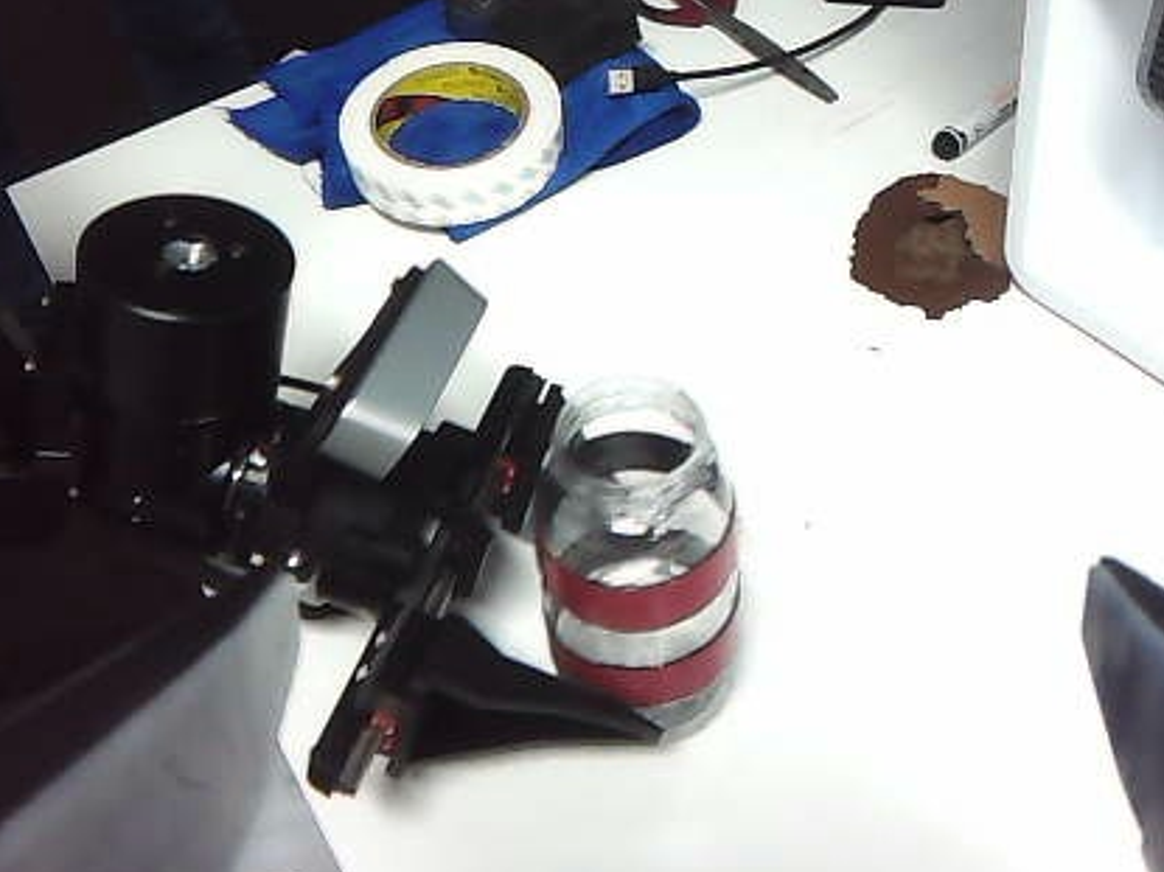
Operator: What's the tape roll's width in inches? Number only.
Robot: 4.6
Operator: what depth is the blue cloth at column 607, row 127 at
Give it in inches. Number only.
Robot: 27.2
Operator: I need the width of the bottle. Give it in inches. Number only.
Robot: 2.3
